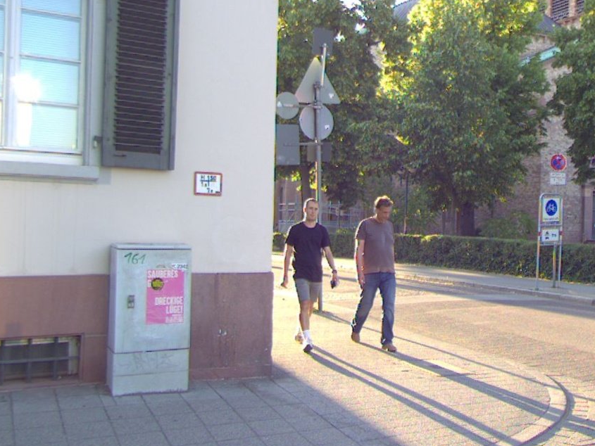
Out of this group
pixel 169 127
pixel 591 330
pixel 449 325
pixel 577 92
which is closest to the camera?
pixel 169 127

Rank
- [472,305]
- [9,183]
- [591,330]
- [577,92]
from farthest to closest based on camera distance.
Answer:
1. [577,92]
2. [472,305]
3. [591,330]
4. [9,183]

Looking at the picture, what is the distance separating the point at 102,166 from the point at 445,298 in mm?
8554

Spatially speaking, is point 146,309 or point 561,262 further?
point 561,262

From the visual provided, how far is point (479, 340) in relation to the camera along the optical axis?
904 centimetres

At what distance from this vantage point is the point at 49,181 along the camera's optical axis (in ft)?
19.4

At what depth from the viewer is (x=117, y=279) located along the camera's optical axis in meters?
5.77

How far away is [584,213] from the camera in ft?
199

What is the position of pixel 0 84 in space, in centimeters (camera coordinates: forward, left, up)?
(590, 230, 105)

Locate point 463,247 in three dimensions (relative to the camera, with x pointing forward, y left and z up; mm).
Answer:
(22401, -5537, -808)

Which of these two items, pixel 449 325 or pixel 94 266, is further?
pixel 449 325

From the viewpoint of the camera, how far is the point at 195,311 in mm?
6322

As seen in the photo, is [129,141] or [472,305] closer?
[129,141]

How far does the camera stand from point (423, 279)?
1770cm

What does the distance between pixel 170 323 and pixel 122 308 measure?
397mm

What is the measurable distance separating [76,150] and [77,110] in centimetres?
32

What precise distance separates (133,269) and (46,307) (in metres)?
0.74

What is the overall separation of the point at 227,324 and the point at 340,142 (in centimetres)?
2768

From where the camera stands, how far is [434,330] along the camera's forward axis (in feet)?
32.0

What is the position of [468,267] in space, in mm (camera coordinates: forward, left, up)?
(20775, -5284, -1321)

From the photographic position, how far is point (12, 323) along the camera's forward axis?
5.79 meters

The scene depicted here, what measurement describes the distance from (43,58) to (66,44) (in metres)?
0.23

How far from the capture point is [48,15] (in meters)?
6.53
